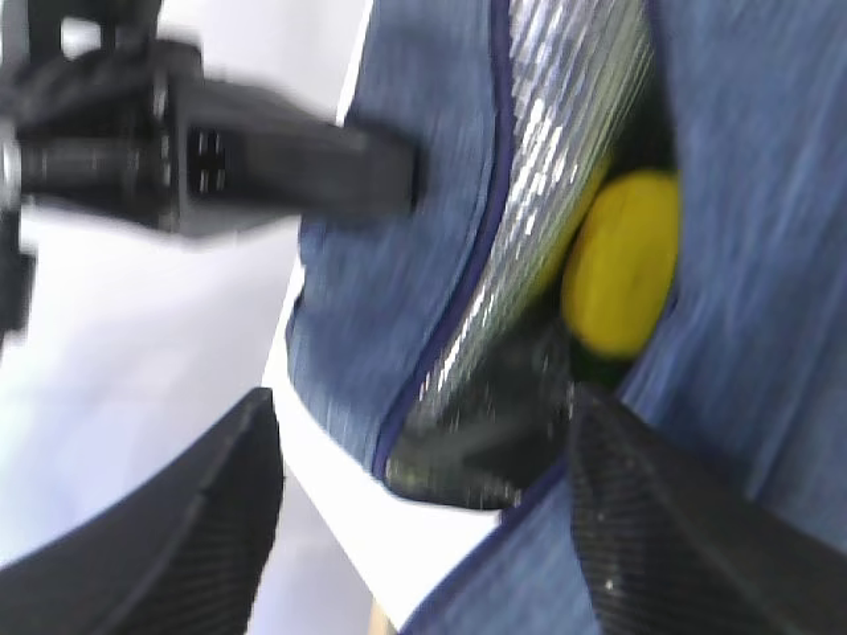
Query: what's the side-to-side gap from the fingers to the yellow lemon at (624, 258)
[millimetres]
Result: Close to 66 millimetres right.
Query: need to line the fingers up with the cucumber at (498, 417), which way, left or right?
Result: I'd say right.
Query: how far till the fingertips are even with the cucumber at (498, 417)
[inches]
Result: 3.8 inches.
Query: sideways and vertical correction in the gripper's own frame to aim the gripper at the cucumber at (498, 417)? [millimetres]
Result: It's 30 millimetres right and 67 millimetres down in the gripper's frame.
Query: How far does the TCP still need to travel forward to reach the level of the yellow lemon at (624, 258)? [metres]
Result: 0.090 metres ahead.
